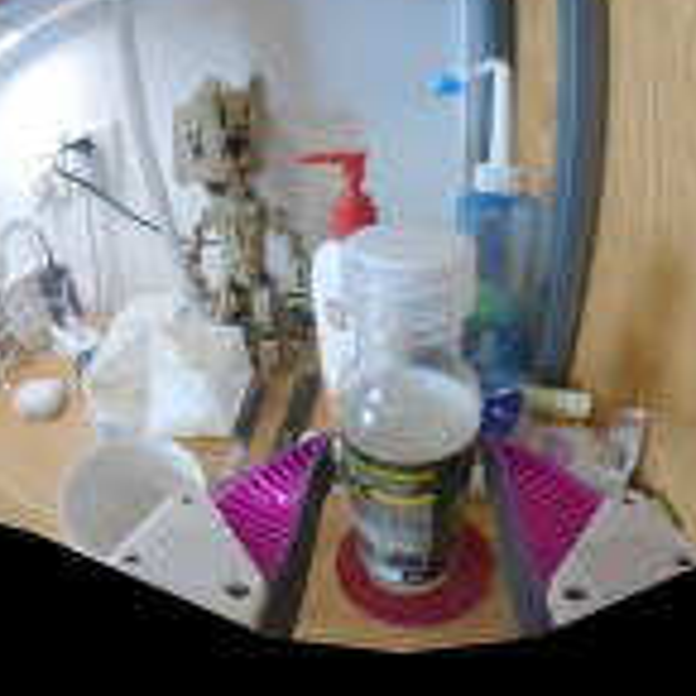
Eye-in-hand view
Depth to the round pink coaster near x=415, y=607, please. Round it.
19 centimetres.
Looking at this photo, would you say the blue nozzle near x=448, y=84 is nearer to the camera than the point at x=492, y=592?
Nope.
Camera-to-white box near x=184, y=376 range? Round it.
29 centimetres.
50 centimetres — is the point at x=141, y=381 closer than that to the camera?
Yep.
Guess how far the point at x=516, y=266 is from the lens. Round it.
29 centimetres.
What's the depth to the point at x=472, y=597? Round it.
19 centimetres.
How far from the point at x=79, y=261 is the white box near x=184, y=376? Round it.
34 centimetres.
